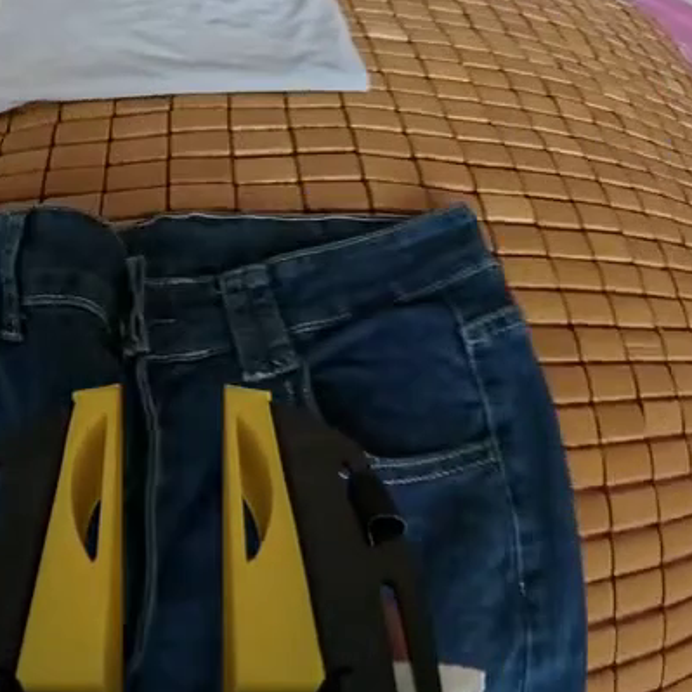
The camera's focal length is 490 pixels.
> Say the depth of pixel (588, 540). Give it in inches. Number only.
11.2
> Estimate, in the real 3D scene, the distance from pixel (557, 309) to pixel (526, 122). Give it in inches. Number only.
7.7
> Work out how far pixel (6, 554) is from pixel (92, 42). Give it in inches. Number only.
17.8
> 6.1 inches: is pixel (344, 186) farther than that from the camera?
yes
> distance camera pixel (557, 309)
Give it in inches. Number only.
13.6
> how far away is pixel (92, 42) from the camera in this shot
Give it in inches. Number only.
13.8
